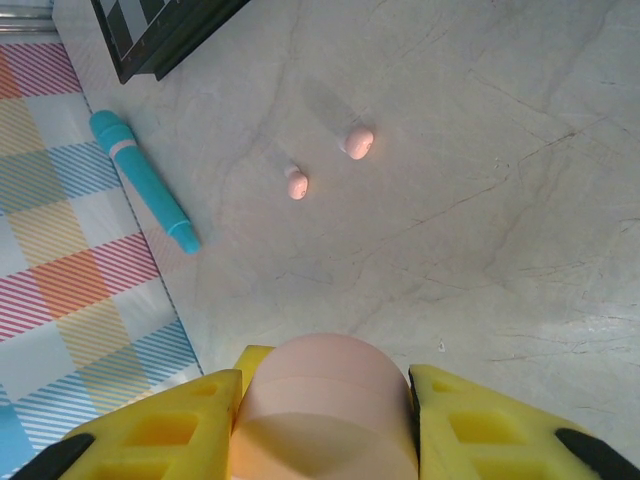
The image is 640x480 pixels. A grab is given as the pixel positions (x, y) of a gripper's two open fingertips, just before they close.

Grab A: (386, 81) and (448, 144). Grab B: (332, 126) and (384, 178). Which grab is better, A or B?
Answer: B

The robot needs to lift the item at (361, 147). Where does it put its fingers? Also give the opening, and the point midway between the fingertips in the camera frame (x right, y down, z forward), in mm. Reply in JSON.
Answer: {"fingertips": [[343, 124], [383, 158]], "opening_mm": 38, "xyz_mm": [31, -66, 259]}

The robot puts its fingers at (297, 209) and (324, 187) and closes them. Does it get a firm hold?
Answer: No

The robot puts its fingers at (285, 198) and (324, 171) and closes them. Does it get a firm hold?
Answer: Yes

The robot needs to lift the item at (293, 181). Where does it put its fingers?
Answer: [[282, 185], [321, 175]]

